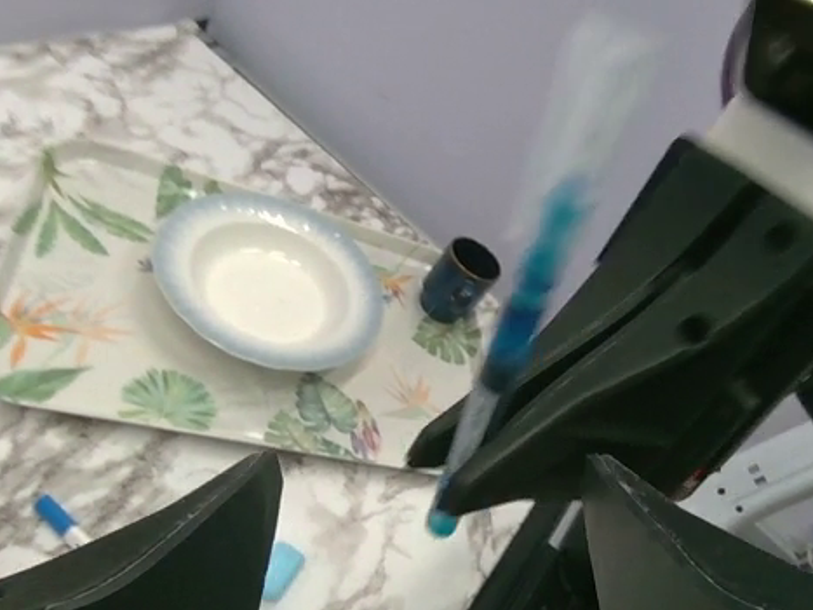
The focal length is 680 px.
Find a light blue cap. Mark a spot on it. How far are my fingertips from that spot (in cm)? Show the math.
Where the fingertips would meet: pixel (431, 471), depth ≈ 14.9 cm
Light blue cap: pixel (288, 560), depth ≈ 50.4 cm
Forward = object depth − fingertip depth = 50.4 − 14.9 = 35.5 cm
Right of the fingertips ≈ -12.2 cm
Down from the fingertips ≈ 11.1 cm
Straight-line distance = √(forward² + right² + down²) = √(35.5² + (-12.2)² + 11.1²) = 39.1 cm
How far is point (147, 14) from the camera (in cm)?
80.9
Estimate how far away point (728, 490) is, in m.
0.527
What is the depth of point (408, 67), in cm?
80.7
